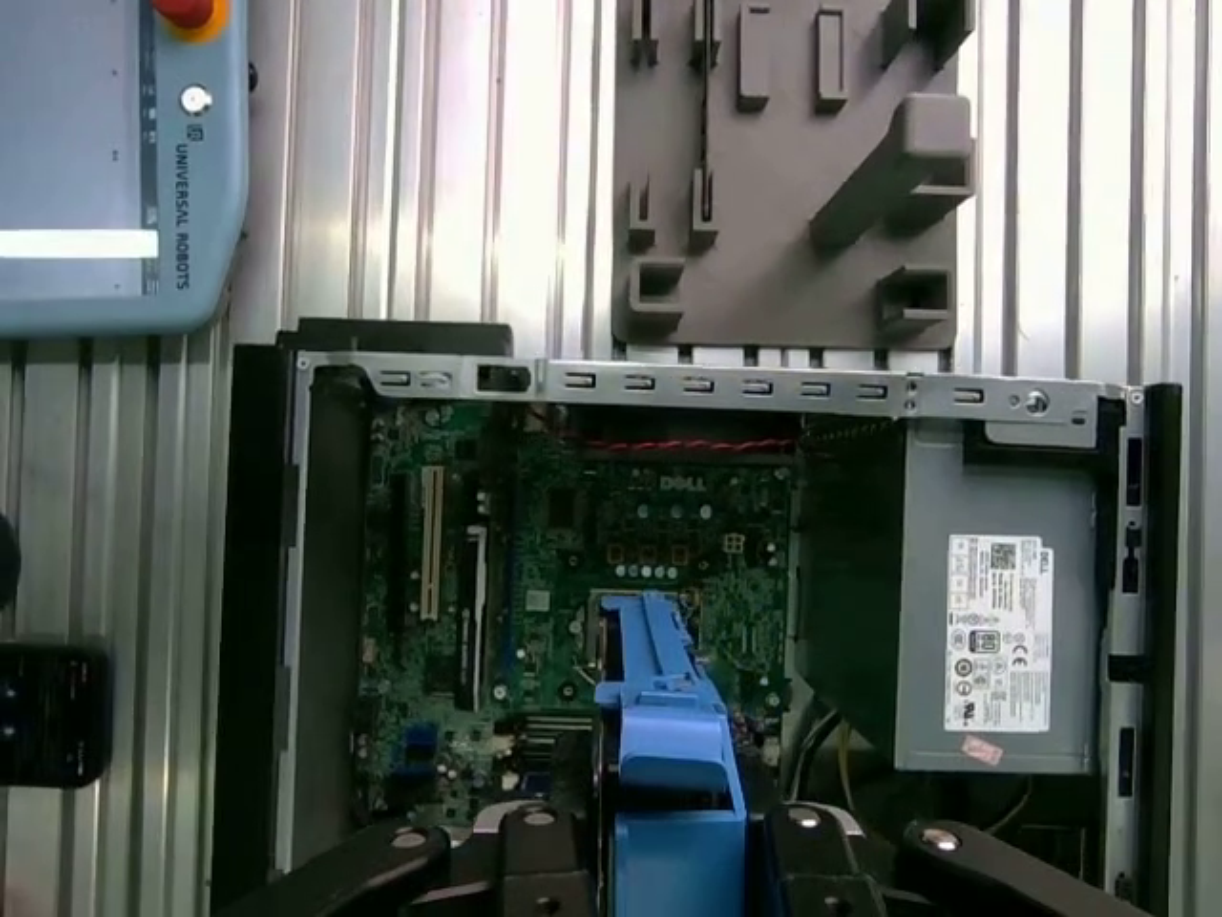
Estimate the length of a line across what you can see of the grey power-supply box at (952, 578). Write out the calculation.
True size: about 13.8 cm
Edge pixels: (946, 771), (958, 424)
Size in pixels = sqrt((958 - 946)^2 + (771 - 424)^2) = 347 px
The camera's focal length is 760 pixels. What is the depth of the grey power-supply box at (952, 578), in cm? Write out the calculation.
Distance from the camera = focal length * true size / size in pixels = 760 * 13.8 / 347 = 30.2 cm
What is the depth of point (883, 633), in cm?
31.5
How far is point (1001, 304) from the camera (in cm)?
45.9
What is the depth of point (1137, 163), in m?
0.462
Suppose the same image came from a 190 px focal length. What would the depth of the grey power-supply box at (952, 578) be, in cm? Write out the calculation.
Distance from the camera = focal length * true size / size in pixels = 190 * 13.8 / 347 = 7.6 cm
